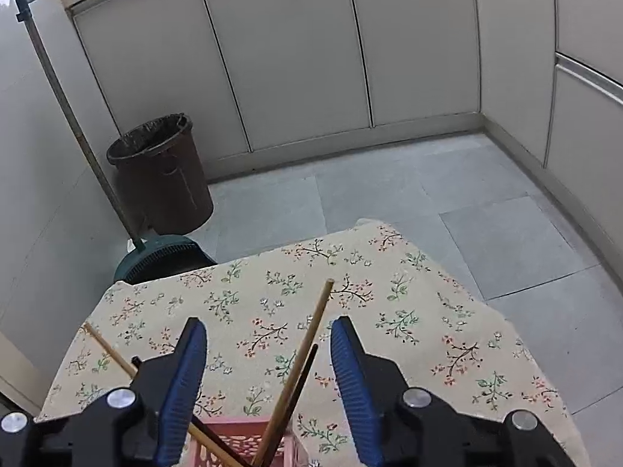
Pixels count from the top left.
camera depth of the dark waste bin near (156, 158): 91 cm.
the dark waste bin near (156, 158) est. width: 22 cm.
